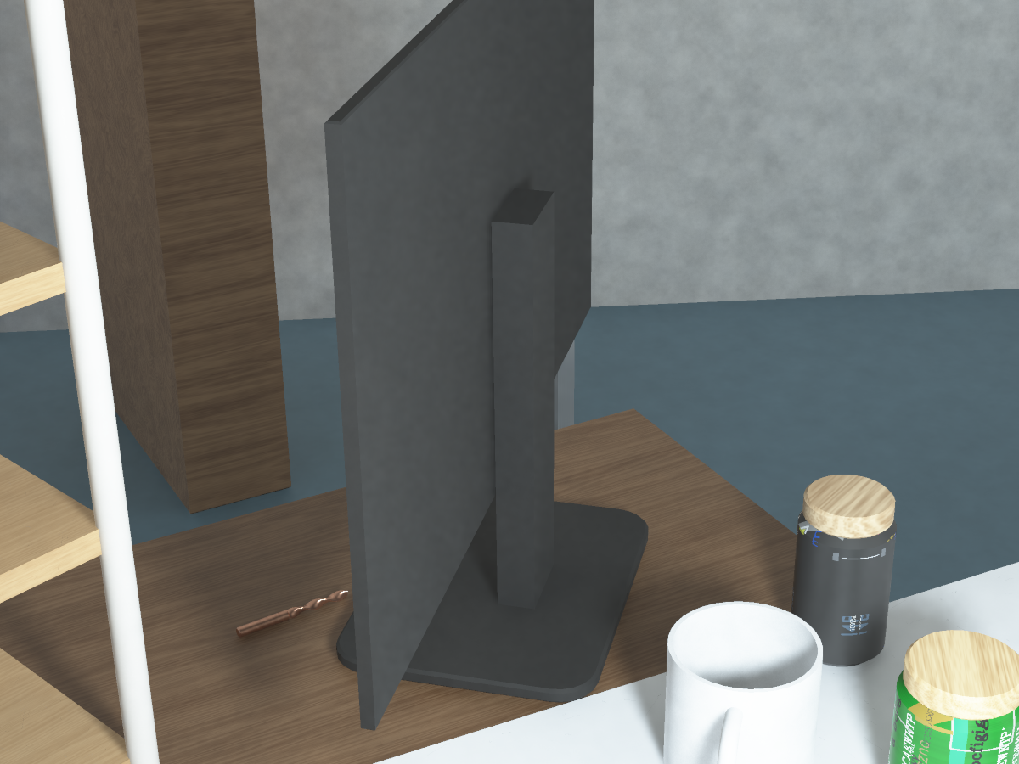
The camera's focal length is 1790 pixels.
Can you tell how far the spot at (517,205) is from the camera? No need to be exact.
107 cm
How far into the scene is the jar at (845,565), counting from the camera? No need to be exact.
109 cm
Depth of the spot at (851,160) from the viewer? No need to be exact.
348 cm
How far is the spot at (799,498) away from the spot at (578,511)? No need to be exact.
169 cm
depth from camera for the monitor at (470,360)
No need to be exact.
104 cm
